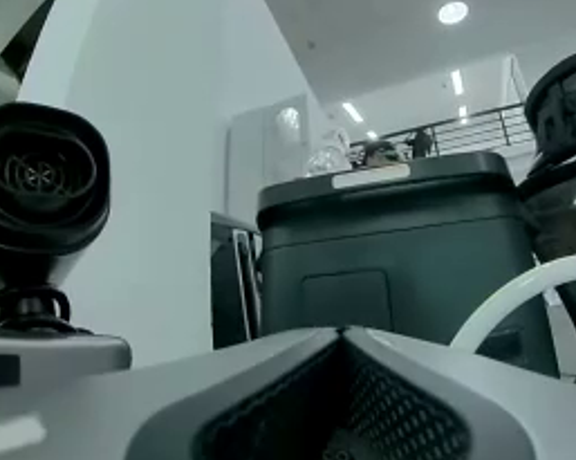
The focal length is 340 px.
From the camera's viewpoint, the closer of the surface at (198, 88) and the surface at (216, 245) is the surface at (198, 88).
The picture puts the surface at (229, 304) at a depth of 38.4in.
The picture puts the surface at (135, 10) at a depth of 15.8in.
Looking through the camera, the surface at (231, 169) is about 78.3in away.
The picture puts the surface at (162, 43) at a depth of 17.5in.
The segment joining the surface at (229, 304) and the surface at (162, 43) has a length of 28.0in.
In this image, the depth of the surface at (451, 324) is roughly 19.8in.
